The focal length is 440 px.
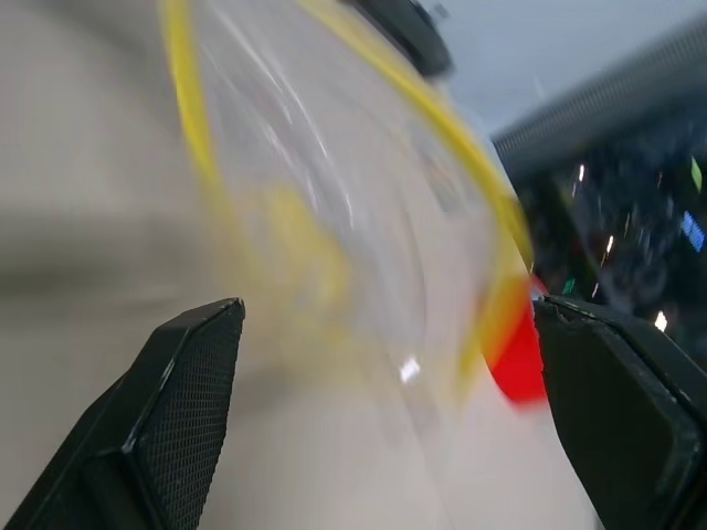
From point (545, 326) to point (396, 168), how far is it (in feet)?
0.870

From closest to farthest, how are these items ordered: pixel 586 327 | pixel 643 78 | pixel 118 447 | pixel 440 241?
pixel 118 447 < pixel 586 327 < pixel 440 241 < pixel 643 78

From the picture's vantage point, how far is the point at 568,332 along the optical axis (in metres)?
0.084

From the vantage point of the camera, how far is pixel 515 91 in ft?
2.876

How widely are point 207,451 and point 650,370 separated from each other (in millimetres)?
74

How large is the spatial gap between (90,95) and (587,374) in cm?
16.5

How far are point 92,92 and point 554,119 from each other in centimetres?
91.3

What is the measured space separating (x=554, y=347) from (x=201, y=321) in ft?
0.234

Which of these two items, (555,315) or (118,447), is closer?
(118,447)

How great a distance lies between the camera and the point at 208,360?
0.263ft

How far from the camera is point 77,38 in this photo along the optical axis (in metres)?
0.149

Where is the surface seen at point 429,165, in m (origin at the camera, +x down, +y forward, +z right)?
(-0.093, 0.402, 0.073)

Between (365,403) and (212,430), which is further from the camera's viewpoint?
(365,403)

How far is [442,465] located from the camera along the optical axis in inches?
9.09

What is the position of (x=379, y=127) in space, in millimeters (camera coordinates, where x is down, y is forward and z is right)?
(-111, 348, 24)

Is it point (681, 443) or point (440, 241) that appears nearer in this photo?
point (681, 443)

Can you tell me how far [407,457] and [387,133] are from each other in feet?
0.824

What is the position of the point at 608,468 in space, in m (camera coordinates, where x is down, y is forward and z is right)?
(0.033, 0.070, 0.042)

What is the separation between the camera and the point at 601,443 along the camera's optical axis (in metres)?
0.072

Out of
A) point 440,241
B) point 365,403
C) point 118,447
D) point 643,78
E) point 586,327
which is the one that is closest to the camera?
point 118,447

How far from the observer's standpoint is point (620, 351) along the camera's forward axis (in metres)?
0.070

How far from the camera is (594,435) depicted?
7.4cm

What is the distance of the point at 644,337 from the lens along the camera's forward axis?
71 mm
